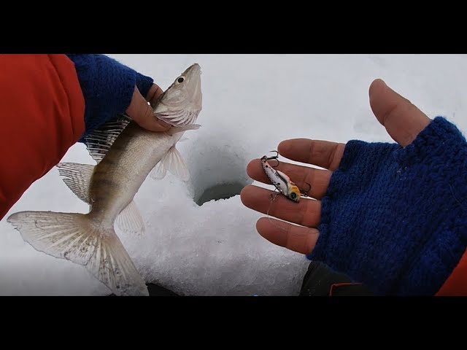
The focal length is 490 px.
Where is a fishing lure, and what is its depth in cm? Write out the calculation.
Position in the image: (282, 180)
Edge pixels: (262, 157), (299, 200)
Size in pixels = √((299 - 262)² + (200 - 157)²) = 57 px
Real size ≈ 4.6 cm
Distance from the camera = focal length · real size / size in pixels = 490 · 4.6 / 57 = 39.5 cm
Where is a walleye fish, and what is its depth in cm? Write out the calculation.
Position in the image: (117, 188)
Edge pixels: (68, 258), (198, 65)
Size in pixels = √((198 - 68)² + (258 - 65)²) = 233 px
Real size ≈ 19.1 cm
Distance from the camera = focal length · real size / size in pixels = 490 · 19.1 / 233 = 40.2 cm
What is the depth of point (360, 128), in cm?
54.2
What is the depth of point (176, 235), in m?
0.451
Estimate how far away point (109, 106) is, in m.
0.391
